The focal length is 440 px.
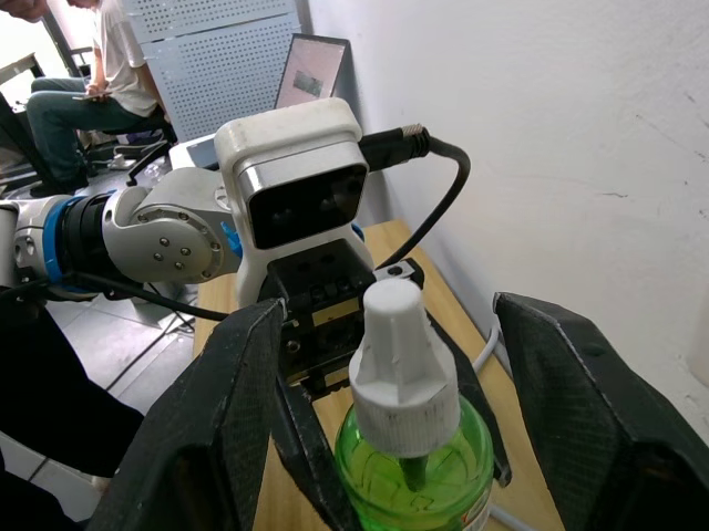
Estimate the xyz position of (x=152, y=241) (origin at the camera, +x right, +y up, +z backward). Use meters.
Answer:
(-0.111, 0.013, -0.236)

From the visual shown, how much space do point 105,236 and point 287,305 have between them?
139mm

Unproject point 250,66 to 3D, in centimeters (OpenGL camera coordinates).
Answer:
(-28.7, 54.4, -118.3)

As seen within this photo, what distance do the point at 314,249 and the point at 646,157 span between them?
18.0 cm

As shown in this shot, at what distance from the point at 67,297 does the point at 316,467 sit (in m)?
0.221

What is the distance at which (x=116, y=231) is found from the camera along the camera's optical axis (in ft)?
0.768

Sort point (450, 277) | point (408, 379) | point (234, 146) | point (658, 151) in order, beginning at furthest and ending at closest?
point (450, 277) → point (658, 151) → point (234, 146) → point (408, 379)

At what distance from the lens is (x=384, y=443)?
0.109 meters

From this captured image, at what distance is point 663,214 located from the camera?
0.223m

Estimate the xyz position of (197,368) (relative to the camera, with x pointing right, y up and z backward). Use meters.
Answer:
(-0.026, -0.017, -0.072)

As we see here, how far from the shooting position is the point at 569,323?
0.079m

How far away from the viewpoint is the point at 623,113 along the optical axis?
0.229 meters

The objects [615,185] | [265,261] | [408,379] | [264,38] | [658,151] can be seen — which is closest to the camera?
[408,379]

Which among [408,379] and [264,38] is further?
[264,38]

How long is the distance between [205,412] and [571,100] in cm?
28.3

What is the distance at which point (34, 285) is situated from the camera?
0.812 feet

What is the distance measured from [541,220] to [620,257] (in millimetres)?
82

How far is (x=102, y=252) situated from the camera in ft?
0.818

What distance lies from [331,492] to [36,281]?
225 mm

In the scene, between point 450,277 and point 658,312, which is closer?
point 658,312

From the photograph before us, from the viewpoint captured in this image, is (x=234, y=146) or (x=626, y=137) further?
(x=626, y=137)

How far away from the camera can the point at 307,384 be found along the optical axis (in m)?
0.179

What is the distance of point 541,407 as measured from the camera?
0.273 ft
